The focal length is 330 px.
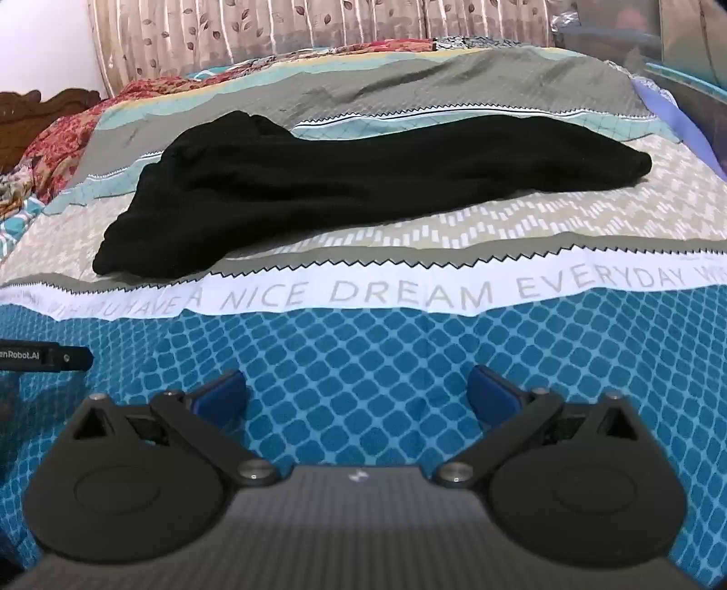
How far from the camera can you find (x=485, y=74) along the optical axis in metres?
0.421

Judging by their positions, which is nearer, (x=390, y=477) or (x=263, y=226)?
(x=390, y=477)

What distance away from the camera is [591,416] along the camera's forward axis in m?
0.066

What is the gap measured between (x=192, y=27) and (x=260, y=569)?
1.587m

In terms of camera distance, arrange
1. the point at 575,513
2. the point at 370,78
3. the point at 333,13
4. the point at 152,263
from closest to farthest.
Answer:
the point at 575,513 → the point at 152,263 → the point at 370,78 → the point at 333,13

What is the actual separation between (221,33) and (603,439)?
4.946 feet

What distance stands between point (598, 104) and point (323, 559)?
54.1 centimetres

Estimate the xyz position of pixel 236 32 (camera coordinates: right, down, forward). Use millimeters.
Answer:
(-471, -1001, 959)

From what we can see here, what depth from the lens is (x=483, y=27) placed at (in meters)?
0.871

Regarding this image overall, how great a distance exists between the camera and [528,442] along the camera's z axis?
6.5 cm

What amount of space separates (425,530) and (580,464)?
3.5 centimetres

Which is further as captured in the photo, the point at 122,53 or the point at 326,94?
the point at 122,53

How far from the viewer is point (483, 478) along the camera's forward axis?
54 mm

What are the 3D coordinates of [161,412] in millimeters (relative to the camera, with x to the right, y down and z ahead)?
(-51, 31, 73)

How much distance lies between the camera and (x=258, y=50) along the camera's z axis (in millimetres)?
1005

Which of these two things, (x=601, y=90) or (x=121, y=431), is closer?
(x=121, y=431)

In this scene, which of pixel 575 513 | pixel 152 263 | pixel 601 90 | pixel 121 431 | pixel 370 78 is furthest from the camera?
pixel 370 78

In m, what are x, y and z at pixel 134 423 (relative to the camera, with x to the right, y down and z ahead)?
(-0.059, 0.035, 0.071)

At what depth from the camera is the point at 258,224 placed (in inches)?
8.60

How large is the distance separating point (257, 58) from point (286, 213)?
1.197m

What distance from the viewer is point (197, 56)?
1021 mm

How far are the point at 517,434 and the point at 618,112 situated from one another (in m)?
0.486

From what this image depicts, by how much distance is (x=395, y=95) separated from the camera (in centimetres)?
44.7
